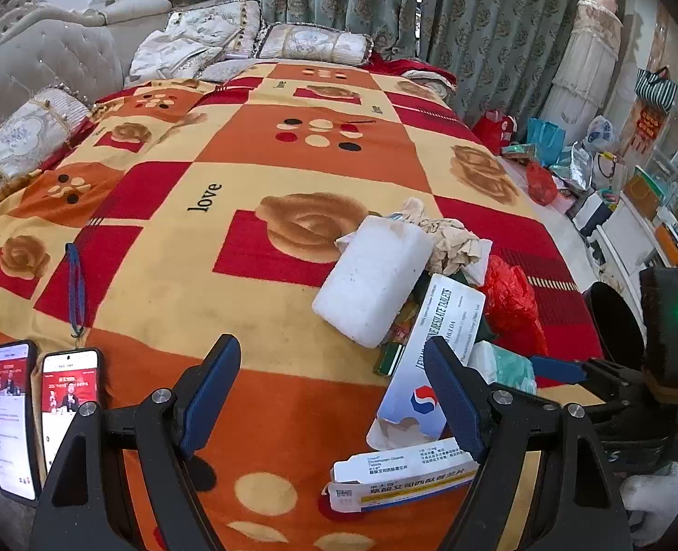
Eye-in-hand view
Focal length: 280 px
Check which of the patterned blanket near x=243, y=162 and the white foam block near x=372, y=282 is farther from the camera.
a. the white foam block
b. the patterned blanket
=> b
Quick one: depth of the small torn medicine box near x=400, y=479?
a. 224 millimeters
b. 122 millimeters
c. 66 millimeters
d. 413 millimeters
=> b
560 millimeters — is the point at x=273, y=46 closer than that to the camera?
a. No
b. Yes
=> a
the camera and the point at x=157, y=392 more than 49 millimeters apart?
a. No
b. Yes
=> b
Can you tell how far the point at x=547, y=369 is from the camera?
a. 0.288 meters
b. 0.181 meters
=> b
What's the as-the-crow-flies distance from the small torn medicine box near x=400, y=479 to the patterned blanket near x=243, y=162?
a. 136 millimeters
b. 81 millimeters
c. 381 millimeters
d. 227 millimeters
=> c
